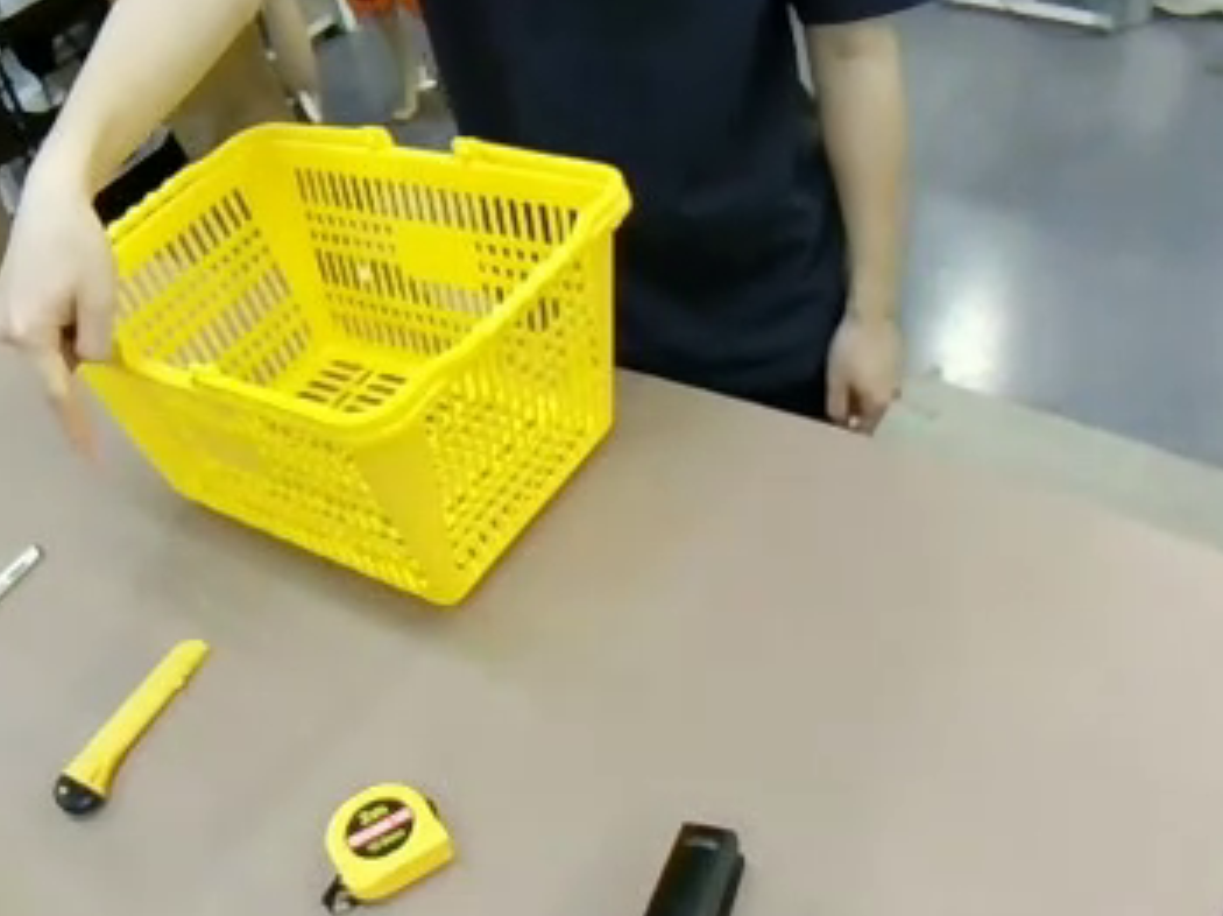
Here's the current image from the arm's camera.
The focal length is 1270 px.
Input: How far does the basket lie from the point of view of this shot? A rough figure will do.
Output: 39 inches
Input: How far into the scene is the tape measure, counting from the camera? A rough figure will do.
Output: 26 inches
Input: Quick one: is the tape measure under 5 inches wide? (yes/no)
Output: yes
